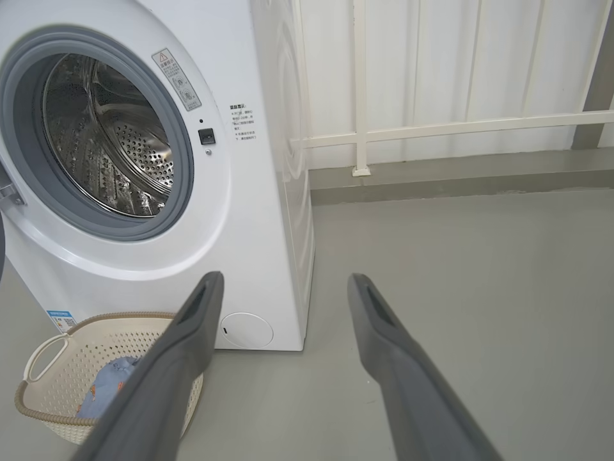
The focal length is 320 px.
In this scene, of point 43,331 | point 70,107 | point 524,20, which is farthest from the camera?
point 524,20

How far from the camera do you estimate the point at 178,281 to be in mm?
568

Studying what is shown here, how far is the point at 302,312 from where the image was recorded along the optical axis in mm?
640

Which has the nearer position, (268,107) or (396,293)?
(268,107)

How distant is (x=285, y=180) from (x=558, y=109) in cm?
119.6

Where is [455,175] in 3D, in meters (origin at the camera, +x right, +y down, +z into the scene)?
(0.534, -0.200, 1.216)

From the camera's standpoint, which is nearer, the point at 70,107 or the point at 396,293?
the point at 70,107

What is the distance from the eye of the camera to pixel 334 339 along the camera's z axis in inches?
27.11

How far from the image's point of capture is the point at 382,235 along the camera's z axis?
1037mm

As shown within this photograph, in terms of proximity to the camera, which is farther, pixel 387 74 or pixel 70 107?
pixel 387 74

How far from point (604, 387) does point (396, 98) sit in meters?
1.007

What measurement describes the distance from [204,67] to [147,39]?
86 mm

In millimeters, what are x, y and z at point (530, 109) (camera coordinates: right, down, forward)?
(789, -428, 1190)

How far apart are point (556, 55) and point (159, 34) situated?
128.4 cm

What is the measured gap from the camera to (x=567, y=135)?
1.293 metres

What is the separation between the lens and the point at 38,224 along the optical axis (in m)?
0.544

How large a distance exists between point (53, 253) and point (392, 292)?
2.425ft

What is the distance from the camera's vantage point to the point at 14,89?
1.397 feet

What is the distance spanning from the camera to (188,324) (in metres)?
0.075

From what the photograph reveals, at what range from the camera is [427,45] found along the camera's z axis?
1.109 meters

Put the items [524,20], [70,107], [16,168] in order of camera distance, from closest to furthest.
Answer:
[16,168], [70,107], [524,20]

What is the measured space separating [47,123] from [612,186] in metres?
1.636

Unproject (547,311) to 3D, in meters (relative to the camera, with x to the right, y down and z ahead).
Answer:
(0.499, 0.169, 0.707)
